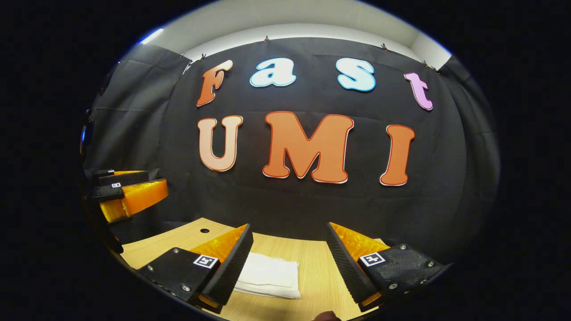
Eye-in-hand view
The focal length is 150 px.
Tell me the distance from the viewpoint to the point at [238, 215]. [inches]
23.0 in

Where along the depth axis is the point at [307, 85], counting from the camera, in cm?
44.4 cm

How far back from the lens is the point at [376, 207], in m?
0.451 m

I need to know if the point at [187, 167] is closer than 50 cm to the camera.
Nope

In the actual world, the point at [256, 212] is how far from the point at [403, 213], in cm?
64.7 cm

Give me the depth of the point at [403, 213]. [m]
0.426 m

